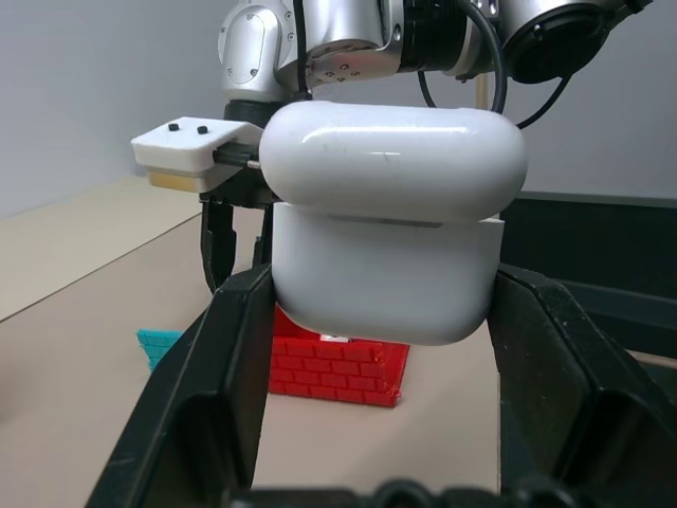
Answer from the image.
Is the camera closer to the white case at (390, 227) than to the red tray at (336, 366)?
yes
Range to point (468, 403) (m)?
Approximately 0.197 metres.
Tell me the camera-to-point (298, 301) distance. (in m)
About 0.093 metres from the camera.
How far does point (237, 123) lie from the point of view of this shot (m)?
It's roughly 0.221 metres from the lens.
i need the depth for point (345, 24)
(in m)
0.245 metres, roughly.
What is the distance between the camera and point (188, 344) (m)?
Its depth is about 0.067 metres.
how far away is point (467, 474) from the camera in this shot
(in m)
Somewhere near 0.161 metres.
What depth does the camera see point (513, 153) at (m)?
Approximately 0.072 metres.
